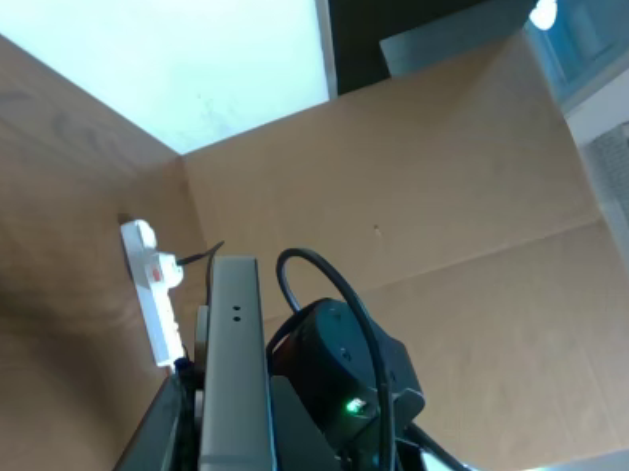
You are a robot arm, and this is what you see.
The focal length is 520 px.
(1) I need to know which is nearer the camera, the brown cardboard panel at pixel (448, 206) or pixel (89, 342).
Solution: pixel (89, 342)
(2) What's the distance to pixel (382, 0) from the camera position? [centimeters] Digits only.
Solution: 99.9
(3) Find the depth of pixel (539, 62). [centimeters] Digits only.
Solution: 108.9
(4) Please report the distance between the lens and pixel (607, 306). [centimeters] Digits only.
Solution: 104.4
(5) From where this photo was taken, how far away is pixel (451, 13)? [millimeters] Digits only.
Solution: 1138
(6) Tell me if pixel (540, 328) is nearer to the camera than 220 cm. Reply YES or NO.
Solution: YES
